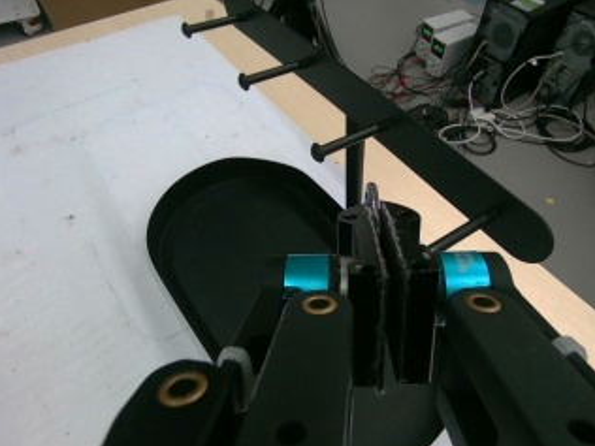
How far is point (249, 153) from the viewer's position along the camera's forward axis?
444mm

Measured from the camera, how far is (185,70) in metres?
0.542

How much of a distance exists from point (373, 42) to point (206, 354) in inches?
68.72

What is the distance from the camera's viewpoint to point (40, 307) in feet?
1.135

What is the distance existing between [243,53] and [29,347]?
1.423 feet

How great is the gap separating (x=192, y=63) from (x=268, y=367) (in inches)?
22.13

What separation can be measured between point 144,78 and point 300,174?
28.5cm

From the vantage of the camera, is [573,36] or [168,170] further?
[573,36]

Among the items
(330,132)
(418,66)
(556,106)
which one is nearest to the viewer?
(330,132)

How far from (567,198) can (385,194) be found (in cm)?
113.3

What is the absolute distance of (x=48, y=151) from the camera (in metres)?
0.458

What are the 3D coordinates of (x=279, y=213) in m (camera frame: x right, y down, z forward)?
(-0.016, -0.009, 0.390)

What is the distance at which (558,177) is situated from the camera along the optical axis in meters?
1.290

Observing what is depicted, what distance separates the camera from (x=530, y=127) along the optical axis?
55.59 inches

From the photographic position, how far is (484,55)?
54.96 inches

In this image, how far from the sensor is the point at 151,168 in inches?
17.15

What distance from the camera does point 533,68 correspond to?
1402 millimetres

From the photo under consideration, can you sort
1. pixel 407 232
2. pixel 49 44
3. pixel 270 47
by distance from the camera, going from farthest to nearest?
pixel 49 44 > pixel 270 47 > pixel 407 232

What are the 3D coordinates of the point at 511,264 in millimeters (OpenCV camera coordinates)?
(201, 39, 367)

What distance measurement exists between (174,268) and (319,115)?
0.252 m

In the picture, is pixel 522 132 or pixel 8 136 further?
pixel 522 132

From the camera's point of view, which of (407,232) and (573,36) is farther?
(573,36)

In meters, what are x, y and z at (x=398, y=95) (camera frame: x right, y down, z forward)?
(0.390, -0.493, 1.547)
